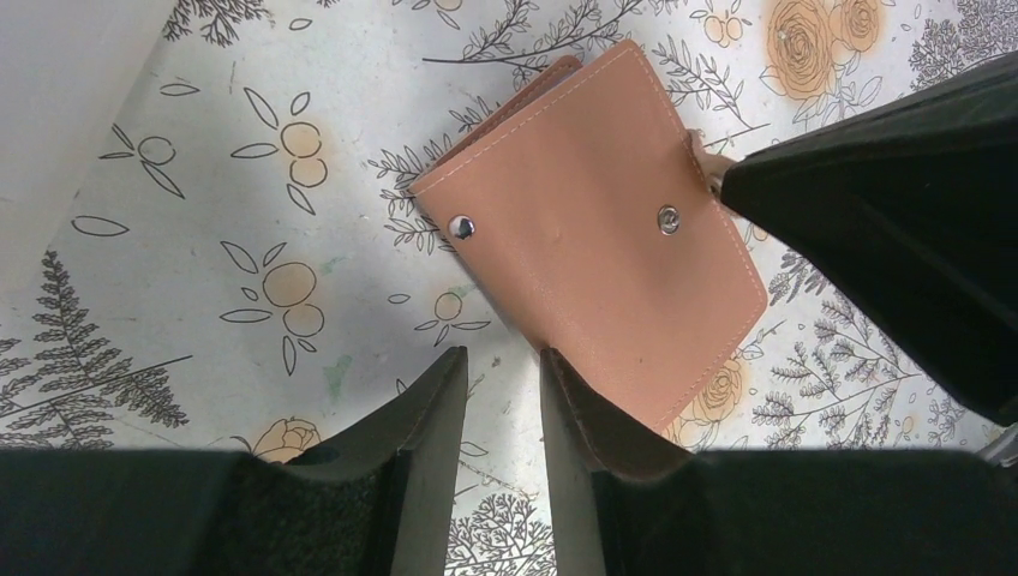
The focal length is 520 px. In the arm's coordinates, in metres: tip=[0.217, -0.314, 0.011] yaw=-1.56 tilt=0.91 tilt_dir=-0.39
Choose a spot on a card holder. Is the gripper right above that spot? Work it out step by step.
Card holder: at (567, 198)
Going straight down, the gripper lands at: (491, 353)
Offset right in the image: about 0.015 m
Offset up in the image: about 0.046 m
Image right, in the arm's axes = (cos(yaw), sin(yaw)) = (cos(-1.56), sin(-1.56)) = (0.011, -1.000)
Image up, in the arm's axes = (-sin(yaw), cos(yaw)) = (1.000, 0.011)
Move = offset right * image right + offset up * image up = 0.015 * (0.011, -1.000) + 0.046 * (1.000, 0.011) = (0.046, -0.014) m
New position = tip + move = (0.217, -0.314) + (0.046, -0.014) = (0.263, -0.328) m
Distance to move = sqrt(0.046^2 + (-0.014)^2) = 0.048 m
Lined up (within 0.02 m)? 0.048 >= 0.02, so no
